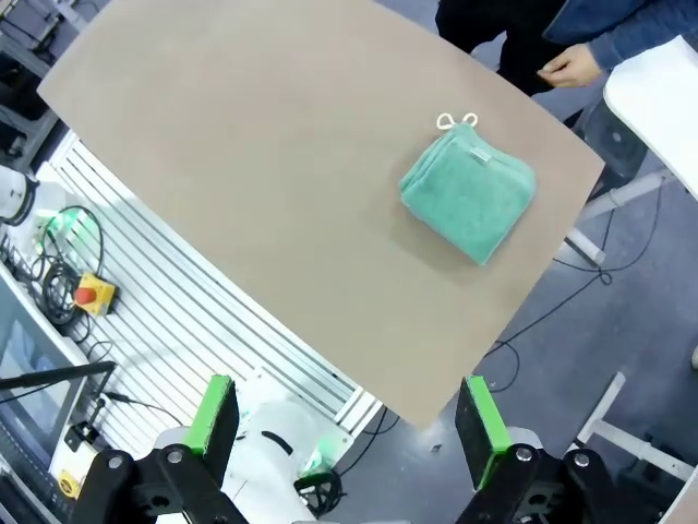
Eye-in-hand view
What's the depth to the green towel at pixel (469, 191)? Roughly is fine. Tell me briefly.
About 0.58 m.
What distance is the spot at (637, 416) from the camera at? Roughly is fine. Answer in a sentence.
The spot at (637, 416) sits about 1.39 m away.
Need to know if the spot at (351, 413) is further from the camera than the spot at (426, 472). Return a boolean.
false
